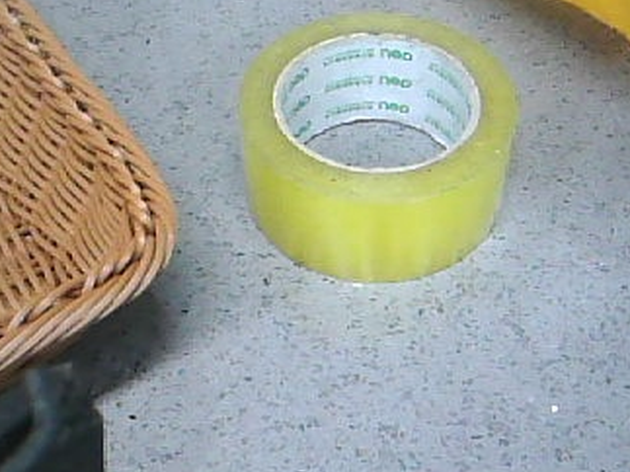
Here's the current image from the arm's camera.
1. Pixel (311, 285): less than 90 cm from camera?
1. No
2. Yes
2.
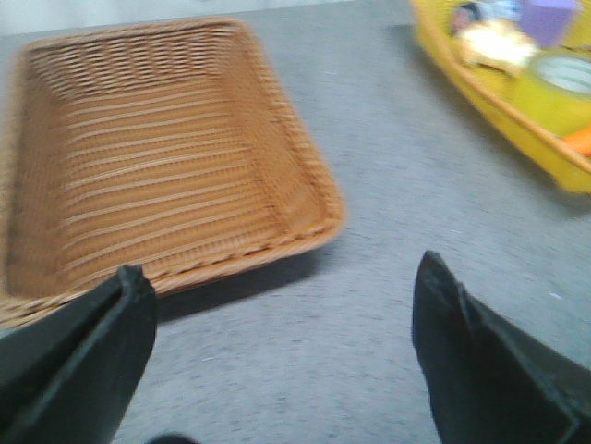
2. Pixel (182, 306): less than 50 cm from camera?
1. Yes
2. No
1.
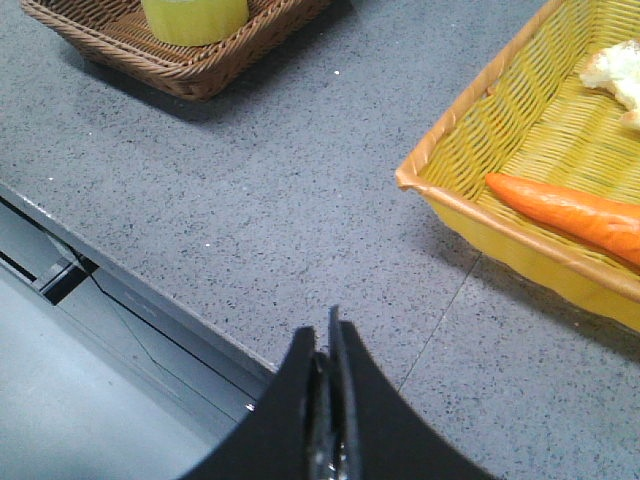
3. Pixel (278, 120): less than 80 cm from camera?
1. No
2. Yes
2.
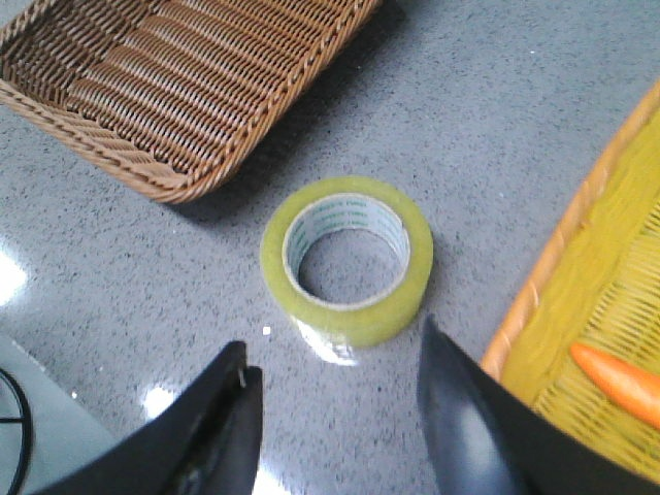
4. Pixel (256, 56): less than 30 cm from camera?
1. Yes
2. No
2.
